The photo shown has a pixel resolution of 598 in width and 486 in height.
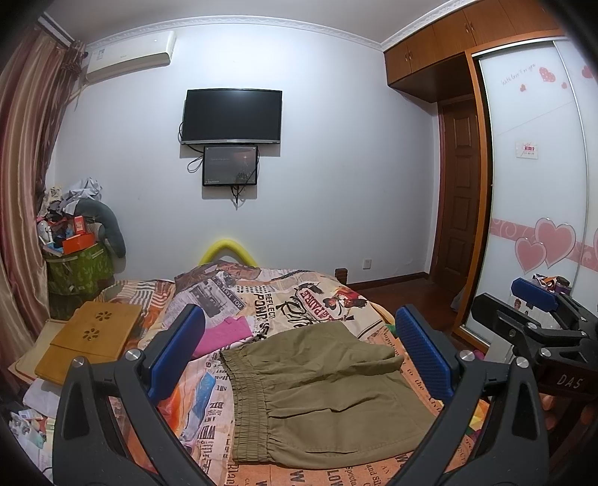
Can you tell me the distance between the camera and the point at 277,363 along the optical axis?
1.605 feet

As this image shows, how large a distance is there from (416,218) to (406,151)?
0.722 m

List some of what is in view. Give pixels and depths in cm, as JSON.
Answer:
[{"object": "bed", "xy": [299, 299], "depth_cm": 84.7}, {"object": "pink garment", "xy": [224, 335], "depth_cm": 60.8}, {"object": "khaki shorts", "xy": [321, 393], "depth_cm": 37.2}]

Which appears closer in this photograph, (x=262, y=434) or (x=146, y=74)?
(x=262, y=434)

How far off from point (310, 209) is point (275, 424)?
1.671 metres

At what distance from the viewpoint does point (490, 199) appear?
104.8 cm

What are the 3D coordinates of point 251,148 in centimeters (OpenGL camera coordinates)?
(-35.2, 66.7, -154.3)

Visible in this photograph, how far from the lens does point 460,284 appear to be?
1.897 meters

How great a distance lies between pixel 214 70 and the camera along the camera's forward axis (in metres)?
1.349

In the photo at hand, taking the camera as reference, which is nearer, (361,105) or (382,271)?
(361,105)

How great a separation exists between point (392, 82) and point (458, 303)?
7.031 ft

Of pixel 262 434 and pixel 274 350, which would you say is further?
pixel 274 350

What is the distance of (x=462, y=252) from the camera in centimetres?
188.7

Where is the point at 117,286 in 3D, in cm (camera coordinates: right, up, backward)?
(-98.3, -24.5, -93.0)

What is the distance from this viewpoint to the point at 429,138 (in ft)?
6.826

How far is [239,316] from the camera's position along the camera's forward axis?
0.779 m

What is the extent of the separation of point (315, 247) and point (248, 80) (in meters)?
1.502

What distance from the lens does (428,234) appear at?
7.735 ft
